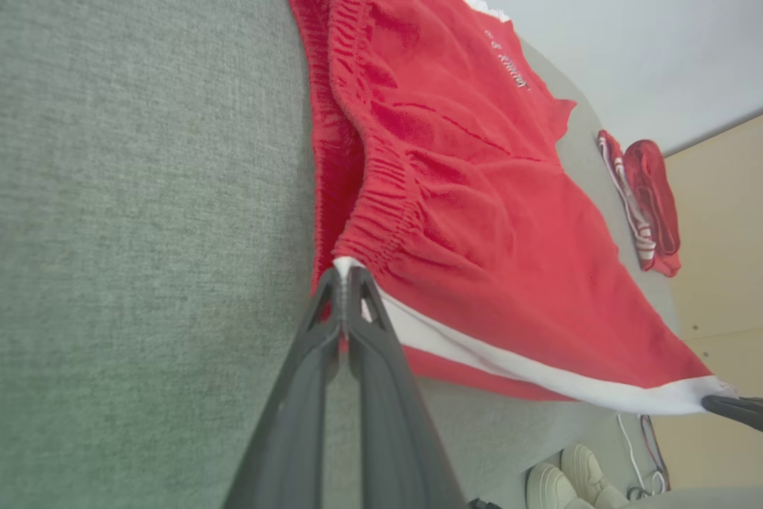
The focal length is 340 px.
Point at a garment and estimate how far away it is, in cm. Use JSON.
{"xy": [636, 168], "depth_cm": 41.8}
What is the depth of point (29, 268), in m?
0.087
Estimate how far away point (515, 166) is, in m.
0.217
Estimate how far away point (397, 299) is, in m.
0.145
